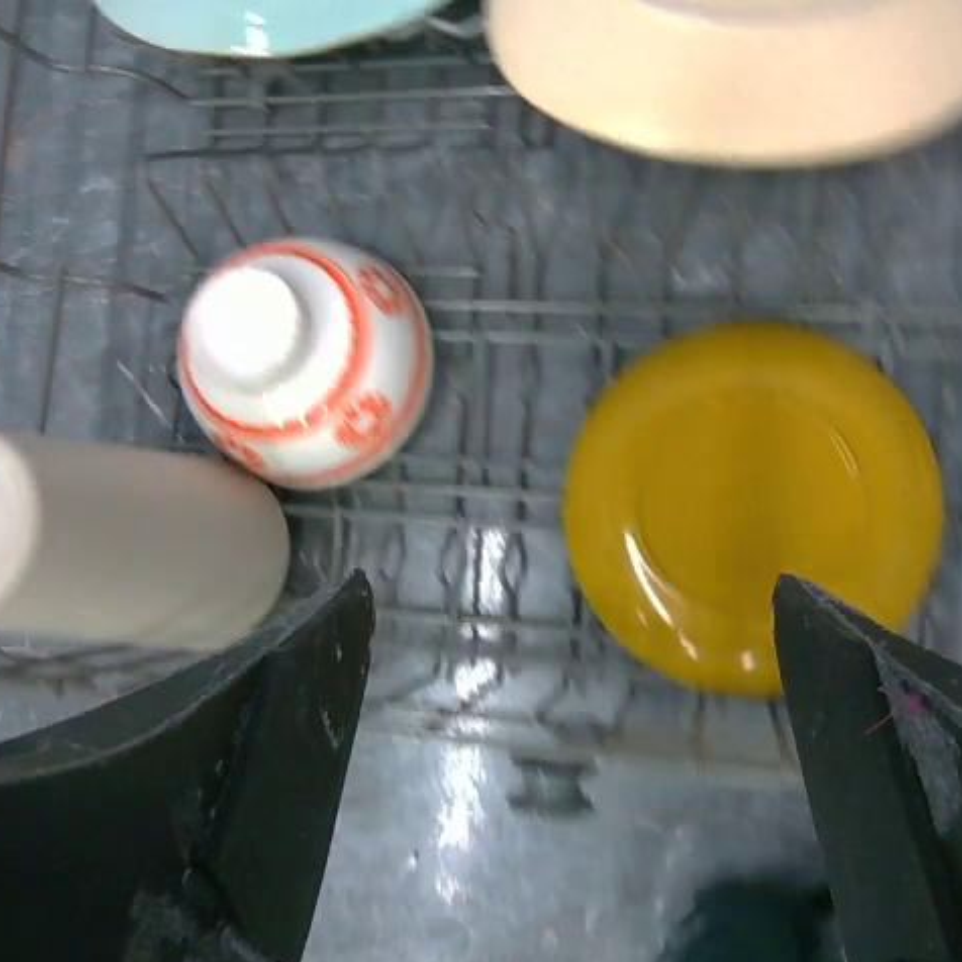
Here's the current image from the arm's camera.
[request] If the end effector travels 1.1 inches straight along where it's pointed, does it stop short of the beige cup near <71, 540>? Write 1 for yes and 0 for no.
[reply] 1
[request] How far is the beige cup near <71, 540> displaced sideways from the gripper fingers? Tell me briefly.
[reply] I'd say 6.2 inches to the left.
